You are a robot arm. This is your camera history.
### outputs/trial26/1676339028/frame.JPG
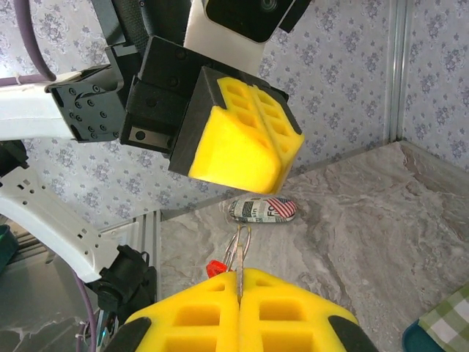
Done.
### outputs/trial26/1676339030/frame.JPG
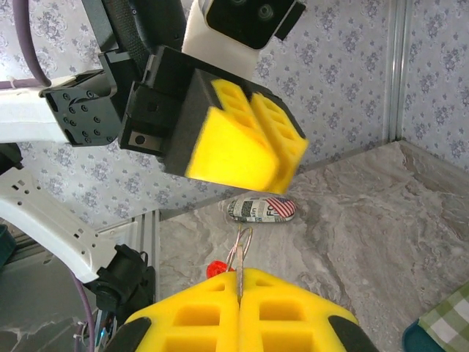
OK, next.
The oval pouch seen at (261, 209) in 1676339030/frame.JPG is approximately 2.3 in in width.
